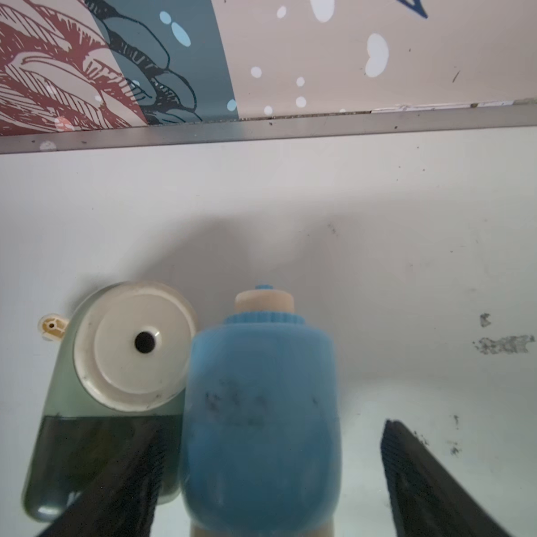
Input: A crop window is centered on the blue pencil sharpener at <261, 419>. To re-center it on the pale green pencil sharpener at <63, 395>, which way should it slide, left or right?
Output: left
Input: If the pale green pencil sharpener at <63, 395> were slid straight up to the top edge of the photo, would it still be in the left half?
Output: yes
